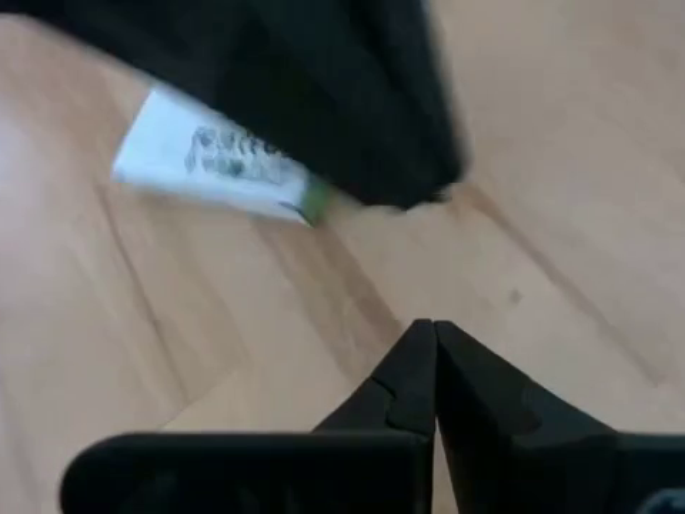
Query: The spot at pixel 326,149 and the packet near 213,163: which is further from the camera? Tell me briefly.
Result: the packet near 213,163
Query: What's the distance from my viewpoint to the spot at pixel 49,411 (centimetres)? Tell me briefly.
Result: The spot at pixel 49,411 sits about 17.9 centimetres away.
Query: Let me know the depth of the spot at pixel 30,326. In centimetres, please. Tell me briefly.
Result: About 19.6 centimetres from the camera.
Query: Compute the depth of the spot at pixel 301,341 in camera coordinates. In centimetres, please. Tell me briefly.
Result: Depth: 15.7 centimetres.
